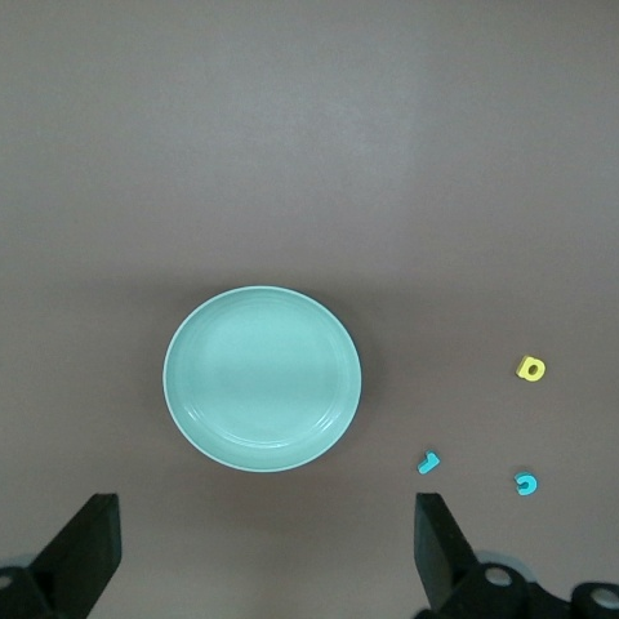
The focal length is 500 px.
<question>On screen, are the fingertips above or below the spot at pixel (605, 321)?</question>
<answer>below</answer>
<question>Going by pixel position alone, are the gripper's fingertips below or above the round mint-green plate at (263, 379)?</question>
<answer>below</answer>
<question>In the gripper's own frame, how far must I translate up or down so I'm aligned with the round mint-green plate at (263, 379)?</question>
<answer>3.7 cm down</answer>
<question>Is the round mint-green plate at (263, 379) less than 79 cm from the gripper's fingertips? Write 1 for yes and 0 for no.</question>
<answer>1</answer>
